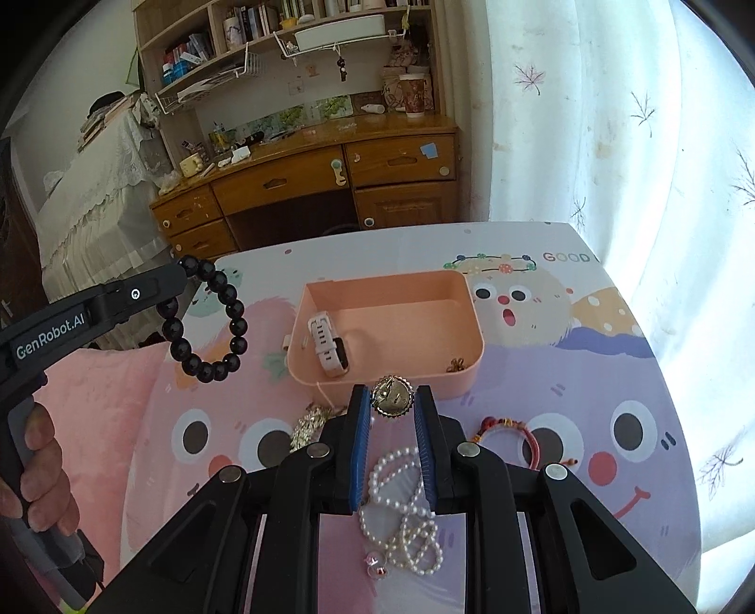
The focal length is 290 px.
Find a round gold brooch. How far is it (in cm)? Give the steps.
Location: (393, 402)
Edge pixels: (386, 416), (399, 377)
Size in pixels = √((399 - 386)² + (416 - 377)²) = 41 px
True size ≈ 1.9 cm
Distance = focal length · true size / size in pixels = 290 · 1.9 / 41 = 13.4 cm
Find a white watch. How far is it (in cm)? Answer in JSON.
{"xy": [328, 347], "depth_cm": 25.2}
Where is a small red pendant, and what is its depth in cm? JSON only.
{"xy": [376, 565], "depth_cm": 17.2}
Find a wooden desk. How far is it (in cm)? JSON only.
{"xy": [331, 175], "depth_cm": 81.3}
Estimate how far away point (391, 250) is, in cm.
41.9
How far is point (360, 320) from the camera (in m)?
0.335
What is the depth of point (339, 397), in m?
0.253
